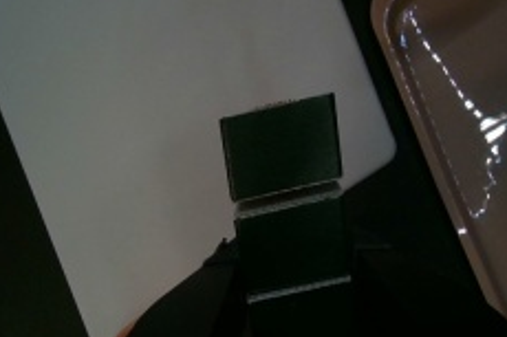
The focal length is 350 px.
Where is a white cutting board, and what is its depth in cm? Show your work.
Pixel: (122, 51)
Endpoints: (16, 147), (345, 19)
Apparent size = √((345 - 16)² + (147 - 19)²) = 353 px
Actual size ≈ 28.5 cm
Distance = focal length × actual size / apparent size = 350 × 28.5 / 353 = 28.3 cm
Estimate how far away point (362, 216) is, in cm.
24.9
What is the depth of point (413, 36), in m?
0.235
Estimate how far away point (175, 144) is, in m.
0.269
